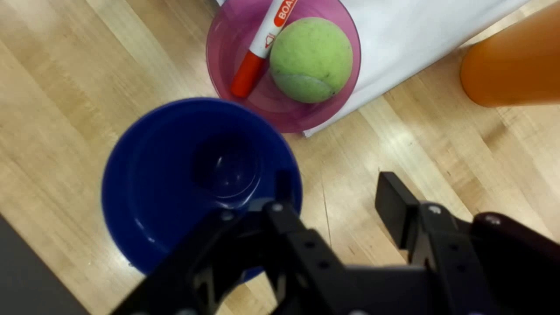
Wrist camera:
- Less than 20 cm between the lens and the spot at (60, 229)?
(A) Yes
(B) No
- (B)
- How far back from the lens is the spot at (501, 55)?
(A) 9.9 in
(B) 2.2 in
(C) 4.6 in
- (A)
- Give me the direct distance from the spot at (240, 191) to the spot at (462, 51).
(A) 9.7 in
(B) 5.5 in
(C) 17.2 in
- (A)
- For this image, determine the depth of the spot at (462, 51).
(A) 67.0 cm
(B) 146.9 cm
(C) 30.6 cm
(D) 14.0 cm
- (C)
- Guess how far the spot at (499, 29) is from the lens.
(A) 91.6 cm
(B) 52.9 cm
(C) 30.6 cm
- (C)
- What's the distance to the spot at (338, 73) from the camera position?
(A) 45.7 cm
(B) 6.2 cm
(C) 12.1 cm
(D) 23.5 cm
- (D)
